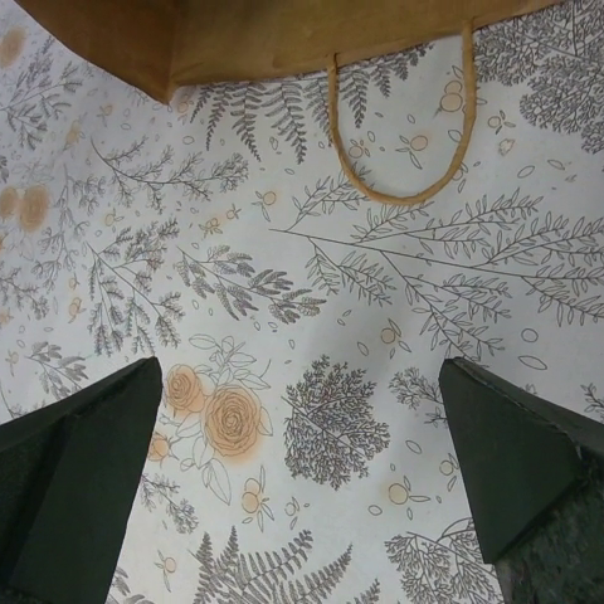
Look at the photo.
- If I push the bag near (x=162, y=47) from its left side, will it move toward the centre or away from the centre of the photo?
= toward the centre
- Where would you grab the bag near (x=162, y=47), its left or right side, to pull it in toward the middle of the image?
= right
